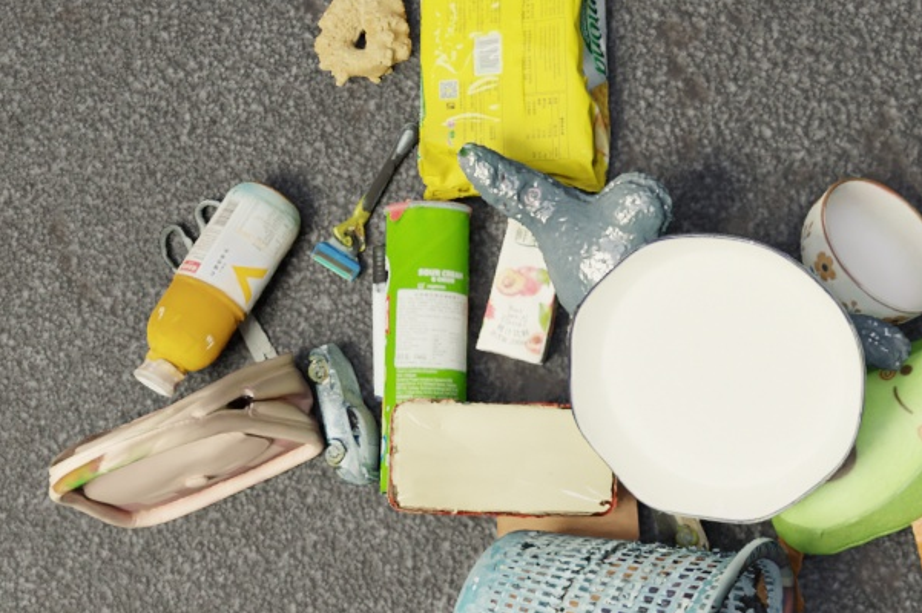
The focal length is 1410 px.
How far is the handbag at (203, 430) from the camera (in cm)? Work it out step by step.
Opposite edges: (54, 501), (309, 385)
Actual size parallel to the image plane: about 21.6 cm
Size in pixels = sqrt((309 - 54)^2 + (501 - 385)^2) = 280 px
Distance = focal length * actual size / size in pixels = 1410 * 21.6 / 280 = 108.8 cm
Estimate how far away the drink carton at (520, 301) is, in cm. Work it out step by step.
Opposite edges: (527, 229), (496, 354)
Actual size parallel to the image plane: about 10.3 cm
Size in pixels = sqrt((527 - 496)^2 + (354 - 229)^2) = 129 px
Distance = focal length * actual size / size in pixels = 1410 * 10.3 / 129 = 112.6 cm
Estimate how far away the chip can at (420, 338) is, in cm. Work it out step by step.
Opposite edges: (394, 202), (390, 445)
Actual size parallel to the image plane: about 19.4 cm
Size in pixels = sqrt((394 - 390)^2 + (445 - 202)^2) = 243 px
Distance = focal length * actual size / size in pixels = 1410 * 19.4 / 243 = 112.6 cm
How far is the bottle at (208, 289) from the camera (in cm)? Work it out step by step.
Opposite edges: (276, 190), (149, 388)
Actual size parallel to the image plane: about 19.3 cm
Size in pixels = sqrt((276 - 149)^2 + (388 - 190)^2) = 235 px
Distance = focal length * actual size / size in pixels = 1410 * 19.3 / 235 = 115.8 cm
